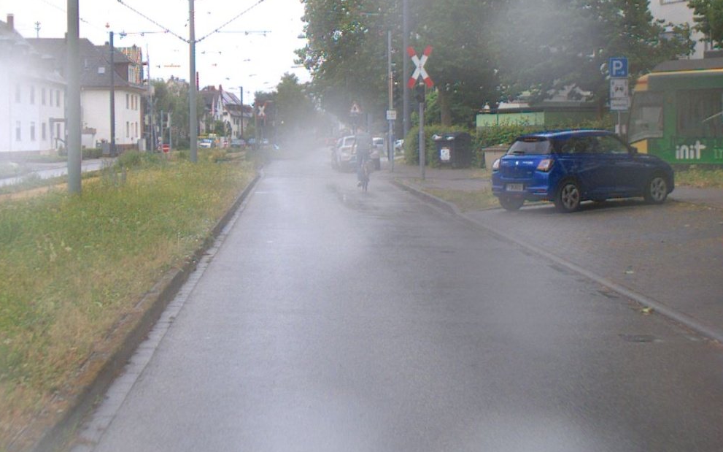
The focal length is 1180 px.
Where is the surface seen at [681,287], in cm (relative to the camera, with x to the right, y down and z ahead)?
(314, 57, 1185)

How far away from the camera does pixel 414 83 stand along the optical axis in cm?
3643

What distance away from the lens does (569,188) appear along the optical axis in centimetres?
2245

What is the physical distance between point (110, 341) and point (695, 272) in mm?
7419

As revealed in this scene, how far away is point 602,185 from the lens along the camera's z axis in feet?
75.2

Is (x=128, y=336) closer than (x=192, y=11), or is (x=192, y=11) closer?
(x=128, y=336)

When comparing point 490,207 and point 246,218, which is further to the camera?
point 490,207

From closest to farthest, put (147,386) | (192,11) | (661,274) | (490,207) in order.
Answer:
(147,386)
(661,274)
(490,207)
(192,11)

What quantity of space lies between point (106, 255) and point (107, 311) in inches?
98.8

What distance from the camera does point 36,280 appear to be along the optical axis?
10378 millimetres

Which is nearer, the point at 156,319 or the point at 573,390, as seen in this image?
the point at 573,390

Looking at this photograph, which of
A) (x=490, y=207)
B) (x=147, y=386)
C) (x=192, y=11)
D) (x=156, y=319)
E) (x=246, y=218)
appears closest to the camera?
(x=147, y=386)

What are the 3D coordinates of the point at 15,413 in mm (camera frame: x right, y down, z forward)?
(-1707, 883, 5817)

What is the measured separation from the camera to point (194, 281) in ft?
41.4

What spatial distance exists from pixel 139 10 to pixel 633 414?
97.0 feet

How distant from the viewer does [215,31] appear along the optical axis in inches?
1925

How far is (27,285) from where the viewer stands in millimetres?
10157

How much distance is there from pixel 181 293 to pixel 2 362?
4967 mm

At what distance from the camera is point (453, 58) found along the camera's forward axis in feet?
166

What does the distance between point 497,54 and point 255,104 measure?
107 feet

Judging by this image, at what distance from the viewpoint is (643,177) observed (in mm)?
23577

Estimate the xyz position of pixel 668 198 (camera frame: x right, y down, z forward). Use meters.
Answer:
(6.26, -0.54, 24.47)

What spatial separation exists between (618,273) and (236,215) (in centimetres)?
1130
